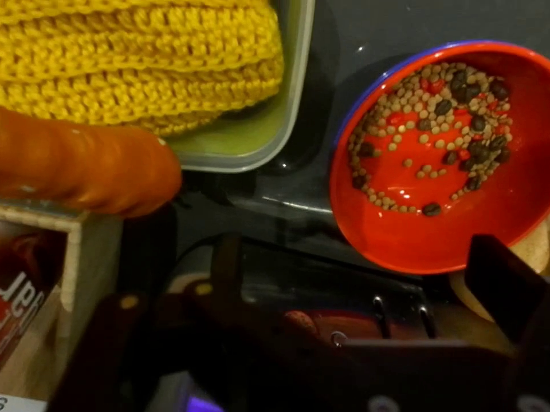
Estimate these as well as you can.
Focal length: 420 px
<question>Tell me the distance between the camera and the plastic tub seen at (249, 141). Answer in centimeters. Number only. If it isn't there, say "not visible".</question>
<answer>22.2</answer>
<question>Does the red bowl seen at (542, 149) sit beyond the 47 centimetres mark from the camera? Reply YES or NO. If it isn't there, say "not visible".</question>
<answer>NO</answer>
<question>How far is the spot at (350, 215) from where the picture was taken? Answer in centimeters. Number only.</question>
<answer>26.6</answer>
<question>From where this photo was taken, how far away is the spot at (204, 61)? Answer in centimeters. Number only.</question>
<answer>18.3</answer>
